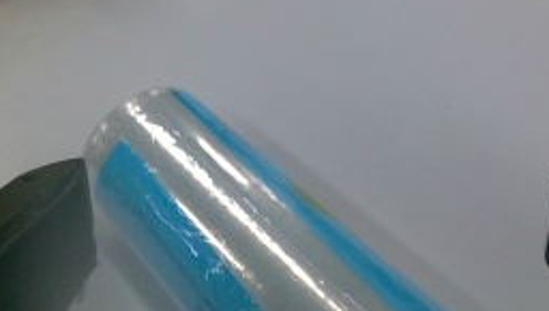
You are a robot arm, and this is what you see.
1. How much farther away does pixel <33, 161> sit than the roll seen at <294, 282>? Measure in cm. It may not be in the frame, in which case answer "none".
9.8
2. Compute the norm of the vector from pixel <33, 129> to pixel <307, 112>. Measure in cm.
14.2
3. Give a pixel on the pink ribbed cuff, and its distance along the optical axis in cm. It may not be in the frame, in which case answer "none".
none
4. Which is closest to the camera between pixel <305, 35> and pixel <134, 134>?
pixel <134, 134>
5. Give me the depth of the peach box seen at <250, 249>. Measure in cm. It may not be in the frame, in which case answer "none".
none
